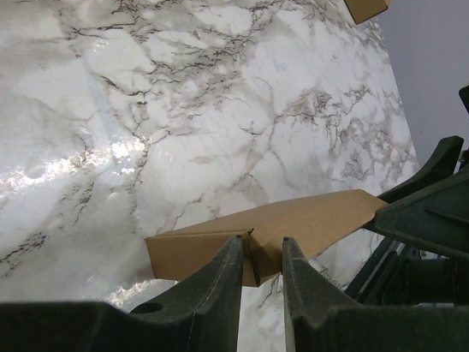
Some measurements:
lateral correction for the cardboard at (320, 220): right
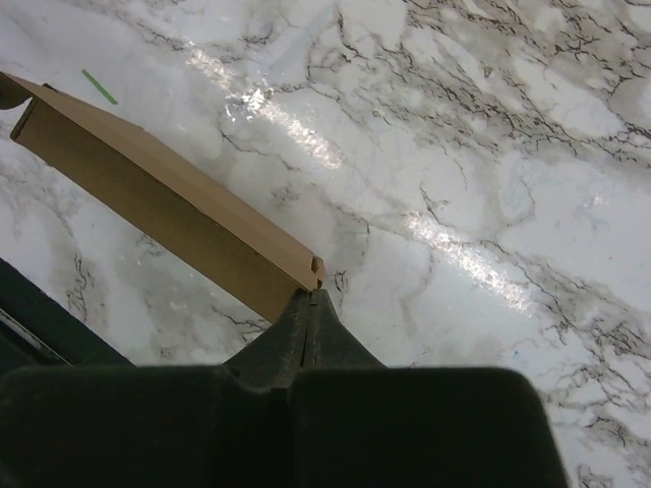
lateral correction for the cardboard at (105, 153): left
